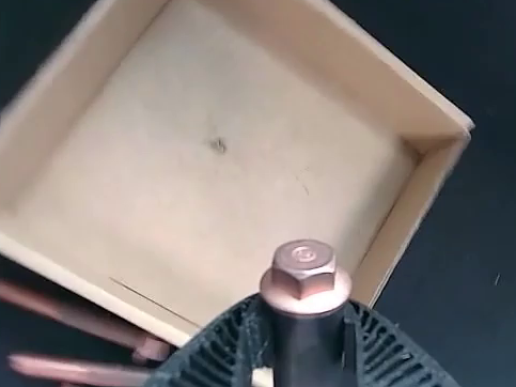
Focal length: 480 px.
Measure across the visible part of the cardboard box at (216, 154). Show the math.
Physical size ≈ 17.3 cm
Edges: (51, 57), (398, 261)
Size in the image = √((398 − 51)² + (261 − 57)²) = 403 px
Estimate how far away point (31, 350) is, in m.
0.212
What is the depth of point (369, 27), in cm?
27.7
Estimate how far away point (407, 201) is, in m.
0.263
